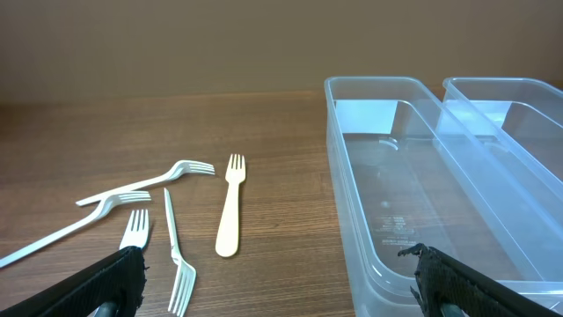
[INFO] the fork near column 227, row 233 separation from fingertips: 22.4 cm.
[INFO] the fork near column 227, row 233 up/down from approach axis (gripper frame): 13.5 cm down.
